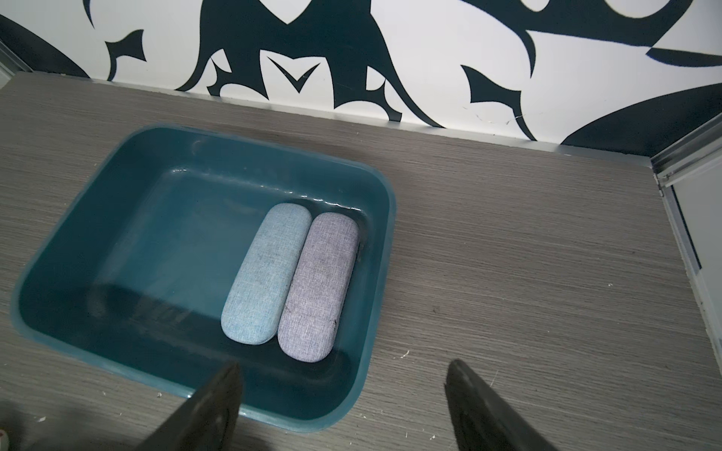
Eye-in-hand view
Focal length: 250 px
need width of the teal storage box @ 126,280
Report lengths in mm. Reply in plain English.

The breadth of the teal storage box @ 126,280 is about 343mm.

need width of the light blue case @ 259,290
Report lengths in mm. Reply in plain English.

The breadth of the light blue case @ 259,290 is about 59mm.

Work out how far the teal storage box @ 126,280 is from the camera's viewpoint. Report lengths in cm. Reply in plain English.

Looking through the camera, the teal storage box @ 126,280 is about 30.8cm away.

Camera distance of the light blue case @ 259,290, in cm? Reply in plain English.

The camera is separated from the light blue case @ 259,290 by 26.5cm.

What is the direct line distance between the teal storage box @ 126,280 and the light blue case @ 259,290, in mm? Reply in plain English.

Going straight from the teal storage box @ 126,280 to the light blue case @ 259,290 covers 183mm.

